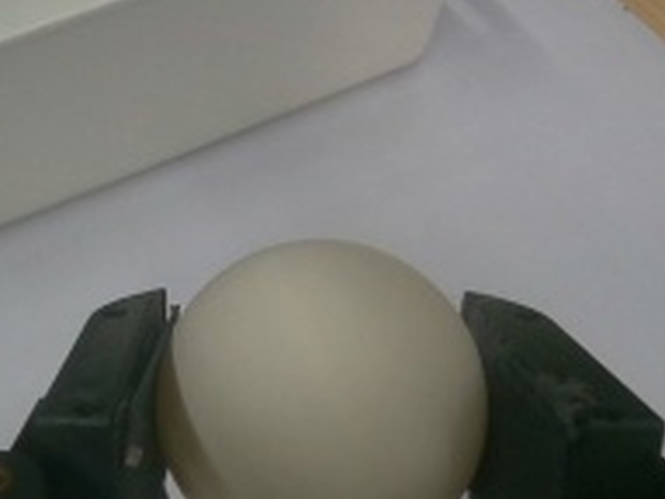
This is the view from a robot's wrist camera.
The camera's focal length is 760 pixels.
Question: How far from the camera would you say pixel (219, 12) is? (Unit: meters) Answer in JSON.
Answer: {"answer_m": 0.263}

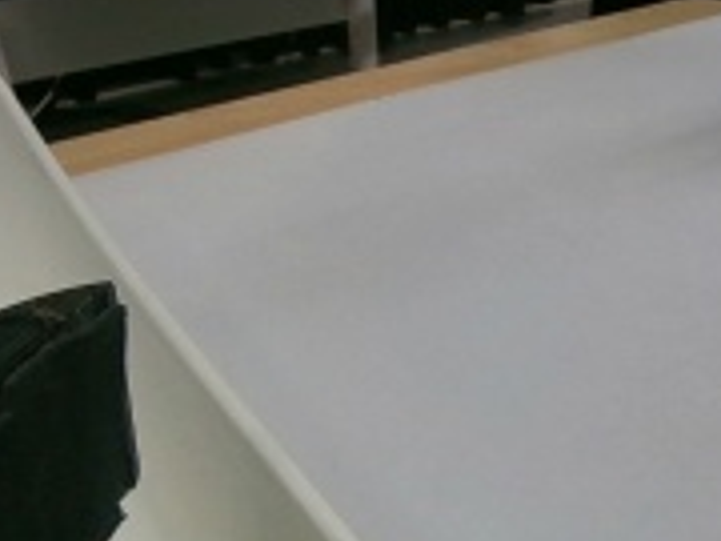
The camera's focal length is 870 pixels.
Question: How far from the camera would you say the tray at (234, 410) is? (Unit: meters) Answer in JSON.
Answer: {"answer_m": 0.136}

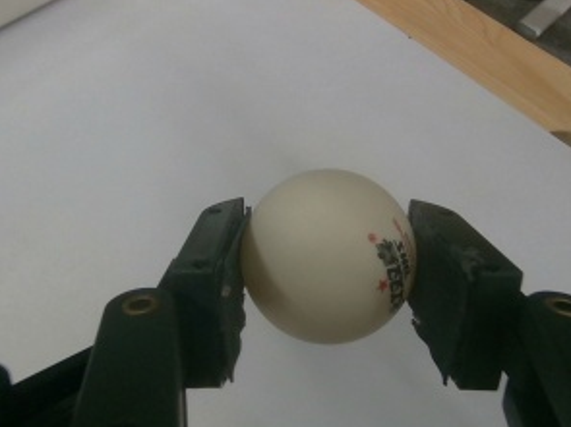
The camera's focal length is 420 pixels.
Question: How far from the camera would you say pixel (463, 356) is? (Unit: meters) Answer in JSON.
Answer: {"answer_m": 0.074}

